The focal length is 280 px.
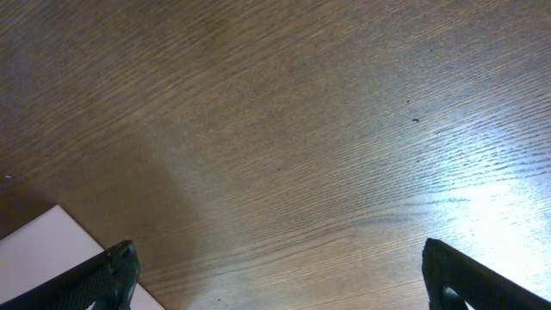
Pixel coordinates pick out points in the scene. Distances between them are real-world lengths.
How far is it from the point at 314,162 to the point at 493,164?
13.4 centimetres

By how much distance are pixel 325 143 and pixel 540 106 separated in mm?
147

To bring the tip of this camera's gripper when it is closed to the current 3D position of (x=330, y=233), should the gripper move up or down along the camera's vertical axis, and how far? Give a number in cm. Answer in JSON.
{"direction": "down", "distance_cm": 3.7}

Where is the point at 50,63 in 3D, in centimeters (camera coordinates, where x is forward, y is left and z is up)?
(21.5, 17.3, 7.0)

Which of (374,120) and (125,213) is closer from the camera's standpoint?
(374,120)

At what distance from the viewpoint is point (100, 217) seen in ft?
0.90

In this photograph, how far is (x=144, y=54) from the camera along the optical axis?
204mm

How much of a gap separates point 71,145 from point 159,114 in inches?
3.66

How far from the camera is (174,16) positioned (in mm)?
191

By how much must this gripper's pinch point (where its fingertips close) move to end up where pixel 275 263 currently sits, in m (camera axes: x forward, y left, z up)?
(0.178, -0.003, -0.072)

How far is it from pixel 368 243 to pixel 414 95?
0.440ft

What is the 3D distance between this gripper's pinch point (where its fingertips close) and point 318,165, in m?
0.14

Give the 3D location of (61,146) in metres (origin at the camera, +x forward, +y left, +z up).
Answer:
(0.245, 0.187, 0.006)

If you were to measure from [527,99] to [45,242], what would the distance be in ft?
1.29

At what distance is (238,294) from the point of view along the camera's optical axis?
0.971 ft

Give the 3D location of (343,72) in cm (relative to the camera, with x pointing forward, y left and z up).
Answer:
(19.4, -4.9, 5.7)

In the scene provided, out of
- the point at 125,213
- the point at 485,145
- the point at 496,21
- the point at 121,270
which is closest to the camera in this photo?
the point at 121,270

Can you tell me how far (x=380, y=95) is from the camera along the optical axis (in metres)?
0.20

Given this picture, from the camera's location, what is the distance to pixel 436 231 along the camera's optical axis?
238 millimetres

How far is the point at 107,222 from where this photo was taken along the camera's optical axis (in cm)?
27.6

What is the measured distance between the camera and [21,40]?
0.689 ft

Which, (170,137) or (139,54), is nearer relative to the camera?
(139,54)

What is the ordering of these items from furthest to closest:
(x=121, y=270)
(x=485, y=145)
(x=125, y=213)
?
(x=125, y=213) > (x=485, y=145) > (x=121, y=270)

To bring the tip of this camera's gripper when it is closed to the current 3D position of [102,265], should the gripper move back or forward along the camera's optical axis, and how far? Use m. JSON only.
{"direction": "back", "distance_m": 0.018}

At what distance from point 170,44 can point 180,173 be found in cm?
10.5

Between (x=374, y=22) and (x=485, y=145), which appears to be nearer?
(x=374, y=22)

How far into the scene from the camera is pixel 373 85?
19.6 cm
